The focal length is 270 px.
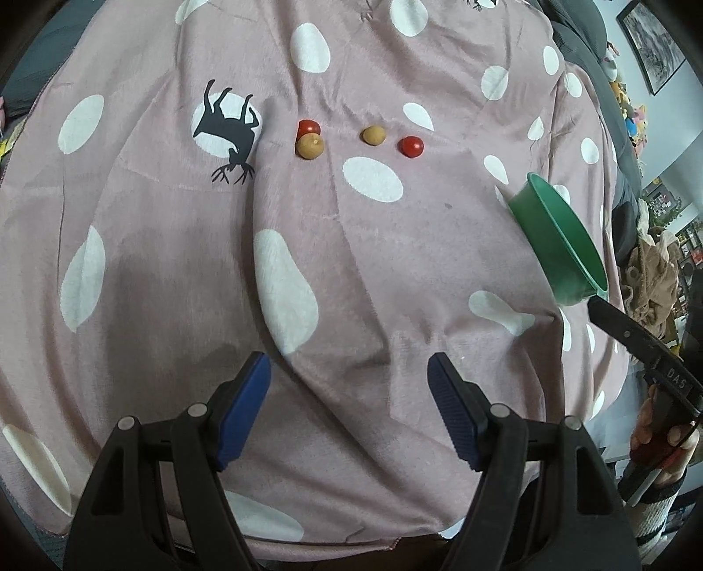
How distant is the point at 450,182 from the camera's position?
0.308 m

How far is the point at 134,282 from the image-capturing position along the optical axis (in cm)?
11.8

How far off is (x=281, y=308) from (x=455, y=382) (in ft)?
0.283

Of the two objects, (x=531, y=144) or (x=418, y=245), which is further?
(x=531, y=144)

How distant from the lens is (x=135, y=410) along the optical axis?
0.305 feet

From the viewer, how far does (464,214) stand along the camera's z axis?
28.4 cm

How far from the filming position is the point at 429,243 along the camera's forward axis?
0.788 feet

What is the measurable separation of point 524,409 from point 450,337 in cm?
12.6

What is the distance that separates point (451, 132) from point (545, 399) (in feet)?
1.360

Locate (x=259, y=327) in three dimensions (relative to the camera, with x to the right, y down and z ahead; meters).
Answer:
(-0.052, 0.022, 0.143)

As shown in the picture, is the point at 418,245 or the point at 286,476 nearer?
the point at 286,476

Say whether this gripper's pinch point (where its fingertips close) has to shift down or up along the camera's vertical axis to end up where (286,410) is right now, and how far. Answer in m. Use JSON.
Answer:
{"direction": "down", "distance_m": 0.030}

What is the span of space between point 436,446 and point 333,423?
0.059 meters

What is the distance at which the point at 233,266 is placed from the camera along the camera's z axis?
15.4 centimetres

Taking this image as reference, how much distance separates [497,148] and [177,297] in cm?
56.7

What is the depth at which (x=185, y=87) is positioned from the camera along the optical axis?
154 mm

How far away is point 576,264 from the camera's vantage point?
0.220 metres

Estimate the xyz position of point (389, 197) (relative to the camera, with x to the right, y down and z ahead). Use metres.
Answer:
(0.037, -0.088, 0.254)

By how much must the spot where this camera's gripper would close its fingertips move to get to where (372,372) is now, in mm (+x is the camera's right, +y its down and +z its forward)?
(11, 9, 3)

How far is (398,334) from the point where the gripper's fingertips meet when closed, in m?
0.030

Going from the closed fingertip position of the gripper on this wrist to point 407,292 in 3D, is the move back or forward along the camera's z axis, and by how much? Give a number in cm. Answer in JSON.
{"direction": "forward", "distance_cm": 5.6}

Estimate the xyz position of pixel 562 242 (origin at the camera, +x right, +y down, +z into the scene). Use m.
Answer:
(0.229, -0.049, 0.225)

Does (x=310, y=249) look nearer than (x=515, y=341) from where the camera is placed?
Yes

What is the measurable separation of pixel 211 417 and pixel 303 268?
0.361 ft

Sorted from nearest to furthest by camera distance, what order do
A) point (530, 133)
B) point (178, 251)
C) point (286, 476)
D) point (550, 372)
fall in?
1. point (286, 476)
2. point (178, 251)
3. point (550, 372)
4. point (530, 133)

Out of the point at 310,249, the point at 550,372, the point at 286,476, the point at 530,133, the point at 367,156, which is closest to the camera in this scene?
the point at 286,476

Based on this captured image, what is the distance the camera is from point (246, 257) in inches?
6.31
